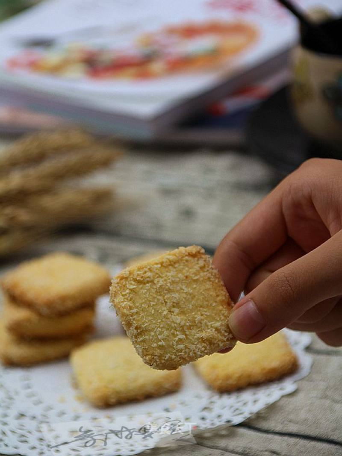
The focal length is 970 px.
Find the true width of the biscuit held in hand at [174, 308]. Roughly is fine. Say it as you would aloud.
Answer: Four centimetres
how far away is the biscuit held in hand at [174, 308] from the camera in this shot
Roughly is fine. Say it as you would aloud.
Answer: Thirty-six centimetres
